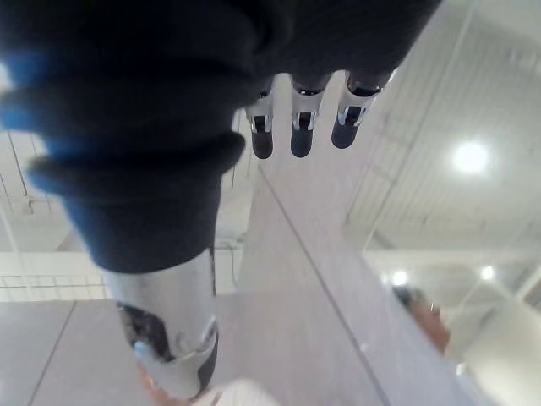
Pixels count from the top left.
> I'd like the distance from the camera to the point at x=183, y=252. In centimetres, please. Leave out the unit.
6.9
> What distance separates the point at x=183, y=252 from the point at x=151, y=134? In centimetres, please. Leave out the unit.
3.3
> camera to the point at x=350, y=105 distance pls
In centimetres, please. Leave out the unit.
15.3
> How far off is the point at x=197, y=318 from the point at x=350, y=105? In centimetres, please. Leave out the unit.
14.2
> Ranking the point at x=114, y=93 and the point at x=197, y=318 by distance from the camera, which comes out farther?
point at x=197, y=318
> need distance the point at x=212, y=192 to the point at x=44, y=92
In centimetres, please. Leave out the unit.
3.7
